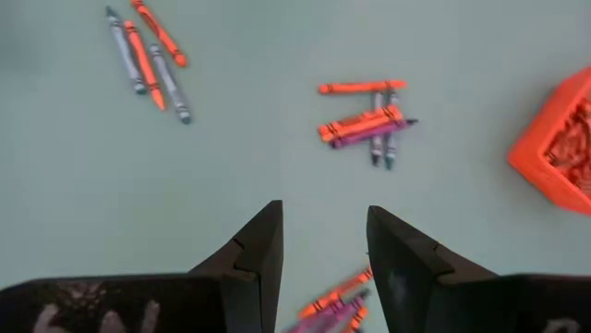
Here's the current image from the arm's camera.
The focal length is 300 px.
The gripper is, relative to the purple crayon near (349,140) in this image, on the left.
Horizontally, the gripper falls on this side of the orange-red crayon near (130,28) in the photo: right
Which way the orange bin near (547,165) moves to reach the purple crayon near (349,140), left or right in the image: left.
